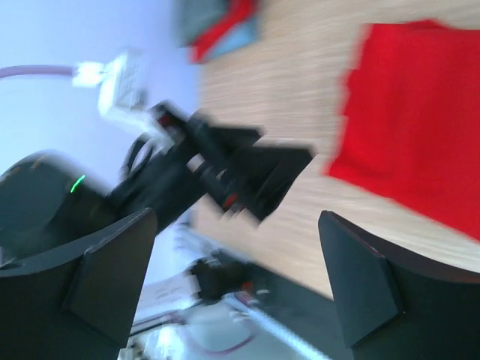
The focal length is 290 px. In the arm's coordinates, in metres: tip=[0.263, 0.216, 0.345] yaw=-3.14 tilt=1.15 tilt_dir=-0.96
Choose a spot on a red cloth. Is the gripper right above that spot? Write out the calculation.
Red cloth: at (409, 149)
Spot straight below the gripper: (443, 192)
Offset right in the picture: about -0.040 m
Offset up in the picture: about 0.053 m
Picture right, in the arm's axes = (cos(yaw), sin(yaw)) = (cos(-3.14), sin(-3.14)) = (-1.000, -0.002)
Picture up, in the arm's axes = (-sin(yaw), cos(yaw)) = (0.002, -1.000)
Move = offset right * picture right + offset up * picture up = -0.040 * (-1.000, -0.002) + 0.053 * (0.002, -1.000) = (0.040, -0.053) m
Target = tip + move = (0.263, 0.216) + (0.040, -0.053) = (0.303, 0.163) m
Distance to move = sqrt(0.040^2 + (-0.053)^2) = 0.066 m
Lined up (within 0.02 m)? 0.066 >= 0.02, so no
